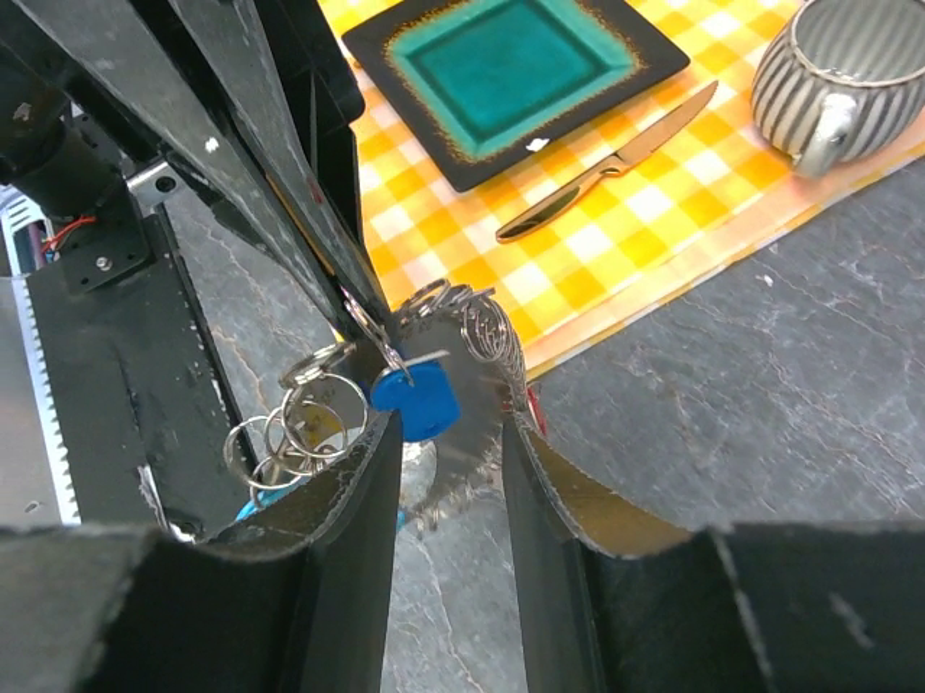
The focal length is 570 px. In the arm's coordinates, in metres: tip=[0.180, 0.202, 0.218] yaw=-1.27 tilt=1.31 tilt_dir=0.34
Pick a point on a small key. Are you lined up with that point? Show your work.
Small key: pixel (425, 400)
Where the gripper would land, going straight down: (504, 529)
Offset right in the image ≈ -0.008 m
Offset up in the image ≈ 0.010 m
Image right, in the arm's axes = (cos(yaw), sin(yaw)) = (cos(-1.27), sin(-1.27)) = (0.296, -0.955)
Image up, in the arm's axes = (-sin(yaw), cos(yaw)) = (0.955, 0.296)
Move = offset right · image right + offset up · image up = -0.008 · (0.296, -0.955) + 0.010 · (0.955, 0.296) = (0.007, 0.011) m
New position = tip + move = (0.180, 0.202) + (0.007, 0.011) = (0.187, 0.213) m
Distance to move = √(0.007² + 0.011²) = 0.013 m
Lined up (within 0.02 m)? 0.013 < 0.02, so yes
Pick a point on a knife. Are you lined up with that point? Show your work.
Knife: pixel (638, 150)
Where the gripper would land, going straight down: (504, 529)
Offset right in the image ≈ 0.110 m
Offset up in the image ≈ 0.263 m
Image right, in the arm's axes = (cos(yaw), sin(yaw)) = (cos(-1.27), sin(-1.27)) = (0.296, -0.955)
Image up, in the arm's axes = (-sin(yaw), cos(yaw)) = (0.955, 0.296)
Move = offset right · image right + offset up · image up = 0.110 · (0.296, -0.955) + 0.263 · (0.955, 0.296) = (0.284, -0.027) m
New position = tip + move = (0.180, 0.202) + (0.284, -0.027) = (0.464, 0.175) m
Distance to move = √(0.284² + (-0.027)²) = 0.285 m
Lined up (within 0.02 m)? 0.285 ≥ 0.02, so no
